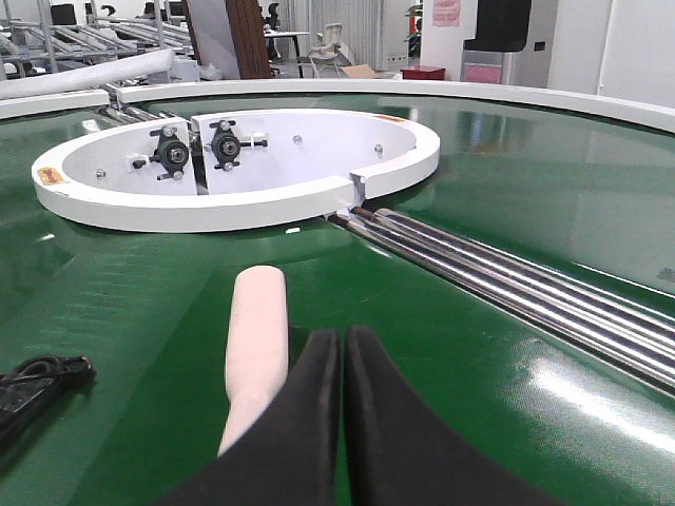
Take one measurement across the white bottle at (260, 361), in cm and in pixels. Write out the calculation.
True size ≈ 3.8 cm
Opposite edges: (226, 359), (287, 363)
Size in pixels = √((287 - 226)² + (363 - 359)²) = 61 px
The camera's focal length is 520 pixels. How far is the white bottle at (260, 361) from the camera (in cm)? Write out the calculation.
Distance = focal length · true size / size in pixels = 520 · 3.8 / 61 = 32.4 cm
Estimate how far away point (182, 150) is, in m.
1.032
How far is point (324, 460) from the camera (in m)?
0.069
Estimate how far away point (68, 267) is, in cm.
54.4
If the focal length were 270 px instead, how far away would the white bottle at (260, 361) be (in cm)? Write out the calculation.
Distance = focal length · true size / size in pixels = 270 · 3.8 / 61 = 16.8 cm
